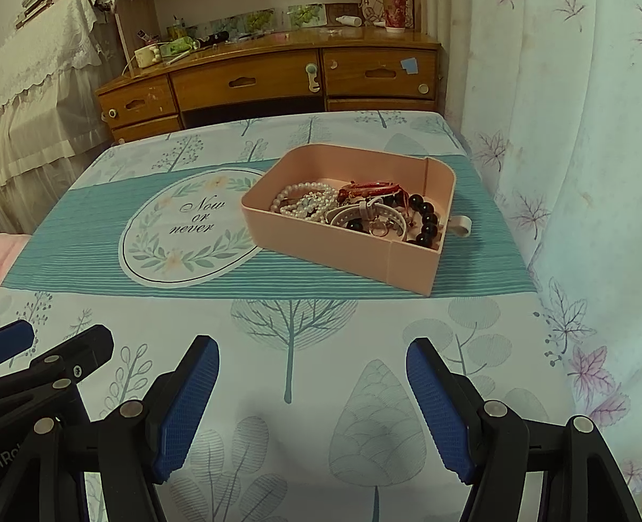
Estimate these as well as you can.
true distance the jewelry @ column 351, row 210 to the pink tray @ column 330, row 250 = 4.8cm
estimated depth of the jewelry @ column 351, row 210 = 29.0cm
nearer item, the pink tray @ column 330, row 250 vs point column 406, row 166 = The pink tray @ column 330, row 250
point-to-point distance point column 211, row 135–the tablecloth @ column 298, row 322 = 41.7cm
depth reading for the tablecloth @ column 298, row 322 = 24.7cm
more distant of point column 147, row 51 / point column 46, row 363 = Point column 147, row 51
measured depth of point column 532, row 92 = 37.3cm
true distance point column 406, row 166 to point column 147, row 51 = 116.7cm
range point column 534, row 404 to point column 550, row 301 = 26.2cm
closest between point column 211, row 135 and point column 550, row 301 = Point column 550, row 301
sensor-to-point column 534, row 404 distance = 17.7cm
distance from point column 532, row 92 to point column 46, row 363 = 59.1cm
